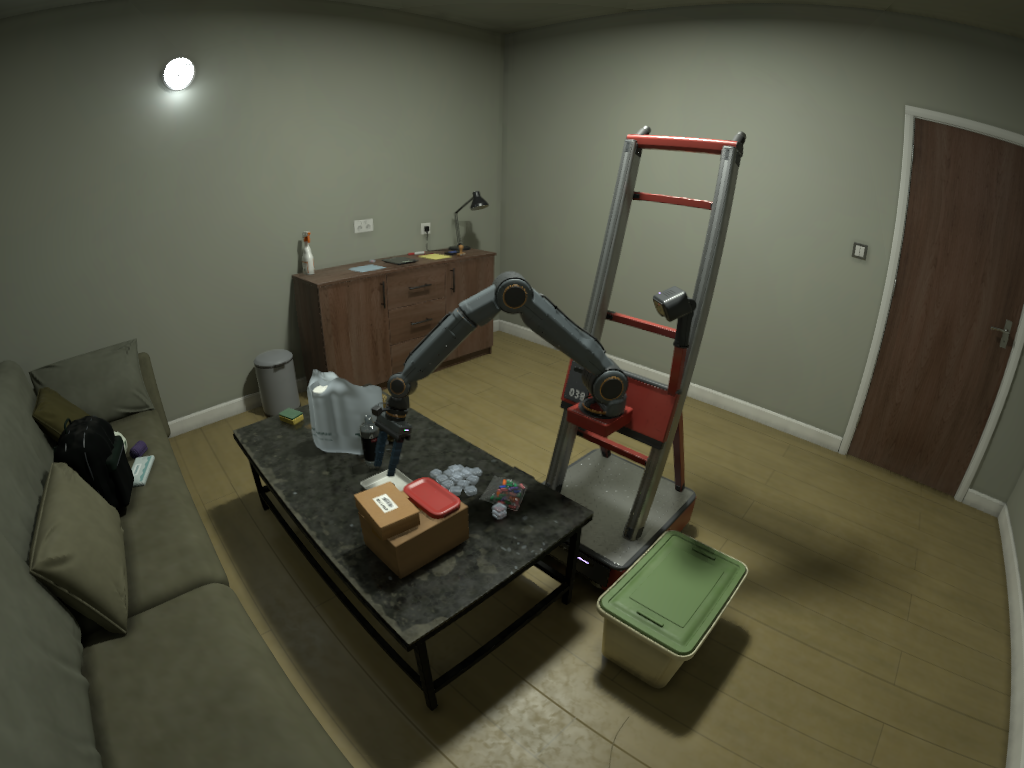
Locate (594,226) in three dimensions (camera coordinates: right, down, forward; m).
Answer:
(0.589, -1.125, 3.313)

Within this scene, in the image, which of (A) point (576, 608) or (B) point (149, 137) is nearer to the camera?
(A) point (576, 608)

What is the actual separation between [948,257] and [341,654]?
3239 mm

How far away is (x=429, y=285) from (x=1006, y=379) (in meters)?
3.527

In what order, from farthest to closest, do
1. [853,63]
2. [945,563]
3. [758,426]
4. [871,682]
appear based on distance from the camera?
1. [758,426]
2. [853,63]
3. [945,563]
4. [871,682]

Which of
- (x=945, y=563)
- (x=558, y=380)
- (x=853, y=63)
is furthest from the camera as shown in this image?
(x=558, y=380)

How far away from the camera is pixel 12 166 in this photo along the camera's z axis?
131.5 centimetres

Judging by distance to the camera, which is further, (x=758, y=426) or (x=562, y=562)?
(x=758, y=426)

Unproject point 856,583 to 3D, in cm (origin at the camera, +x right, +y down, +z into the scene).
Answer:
(143.8, 83.3, 155.2)

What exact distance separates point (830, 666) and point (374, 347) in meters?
2.882

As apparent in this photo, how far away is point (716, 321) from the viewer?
2880 mm

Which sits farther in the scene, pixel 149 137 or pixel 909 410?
pixel 909 410

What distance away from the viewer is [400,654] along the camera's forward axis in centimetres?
137.1

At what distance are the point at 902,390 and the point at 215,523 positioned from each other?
359.4cm

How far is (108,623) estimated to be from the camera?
84.6 cm

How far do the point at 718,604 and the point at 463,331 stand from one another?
1.100 meters

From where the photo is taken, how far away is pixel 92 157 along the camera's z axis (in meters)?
1.651

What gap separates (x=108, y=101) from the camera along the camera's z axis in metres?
1.594

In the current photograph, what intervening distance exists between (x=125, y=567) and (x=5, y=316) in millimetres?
1836

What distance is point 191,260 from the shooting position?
89.92 inches

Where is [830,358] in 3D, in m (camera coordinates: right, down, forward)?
(1.850, -0.148, 2.402)

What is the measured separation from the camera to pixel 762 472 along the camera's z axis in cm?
233.0

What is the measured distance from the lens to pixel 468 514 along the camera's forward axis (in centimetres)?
142.1
